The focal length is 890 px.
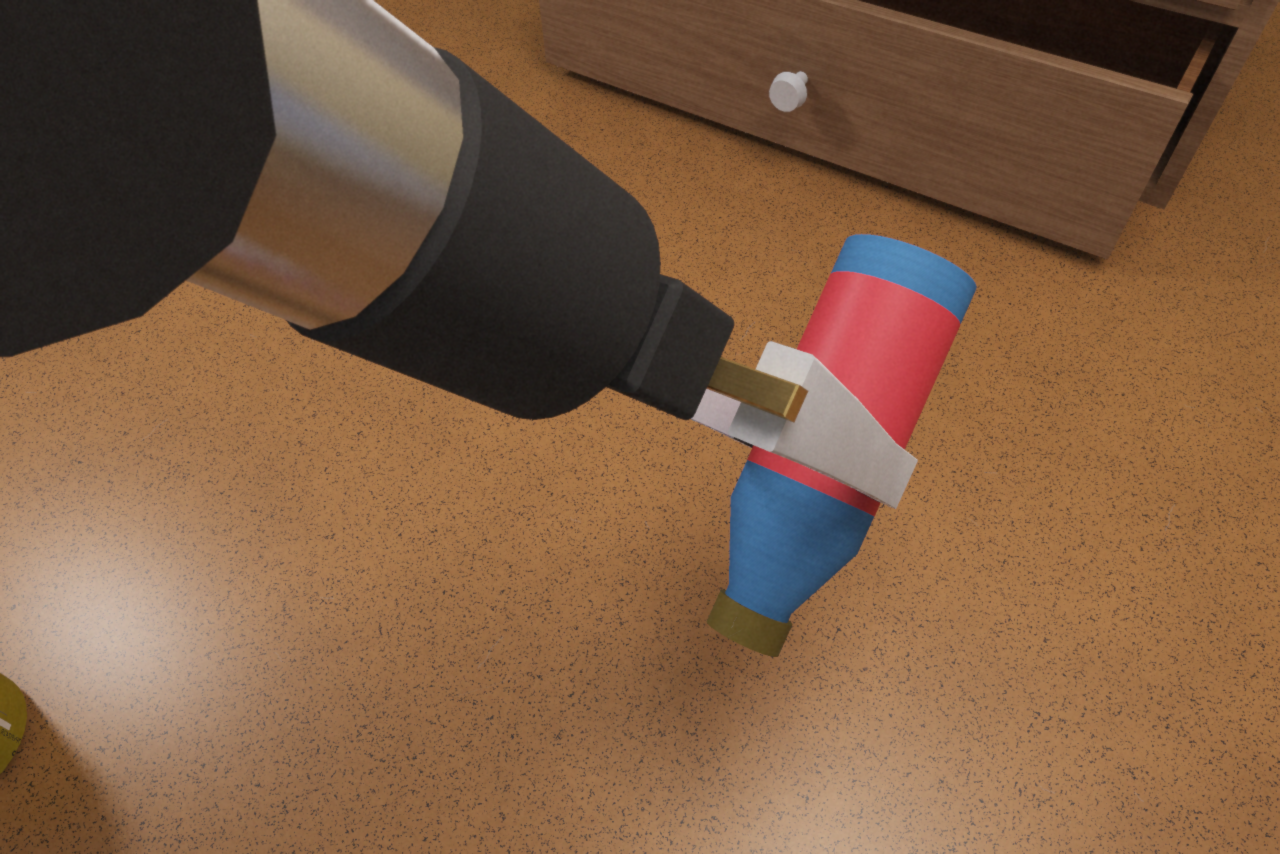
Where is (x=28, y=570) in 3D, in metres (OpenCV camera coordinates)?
(-0.349, 0.082, 0.507)

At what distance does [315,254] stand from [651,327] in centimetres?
7.9

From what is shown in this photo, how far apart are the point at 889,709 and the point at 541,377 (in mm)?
335

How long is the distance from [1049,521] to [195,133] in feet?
1.655

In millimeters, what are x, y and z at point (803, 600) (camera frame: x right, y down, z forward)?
(61, 65, 331)

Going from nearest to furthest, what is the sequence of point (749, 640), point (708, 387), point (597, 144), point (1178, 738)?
point (708, 387) < point (749, 640) < point (1178, 738) < point (597, 144)

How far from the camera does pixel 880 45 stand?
1.995 ft

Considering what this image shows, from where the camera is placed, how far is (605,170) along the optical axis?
0.721 meters

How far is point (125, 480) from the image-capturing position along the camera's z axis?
1.785 ft

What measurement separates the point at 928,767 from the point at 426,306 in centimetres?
37.3

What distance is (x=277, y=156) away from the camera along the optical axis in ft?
0.423

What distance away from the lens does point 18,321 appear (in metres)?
0.115

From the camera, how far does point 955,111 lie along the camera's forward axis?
0.610 meters

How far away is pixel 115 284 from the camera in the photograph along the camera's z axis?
11.7 cm

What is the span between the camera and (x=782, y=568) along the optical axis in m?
0.320

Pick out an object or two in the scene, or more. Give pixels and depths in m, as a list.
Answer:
- bottle [893, 370]: 0.314 m

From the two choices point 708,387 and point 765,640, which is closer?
point 708,387

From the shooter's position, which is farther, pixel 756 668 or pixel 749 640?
pixel 756 668
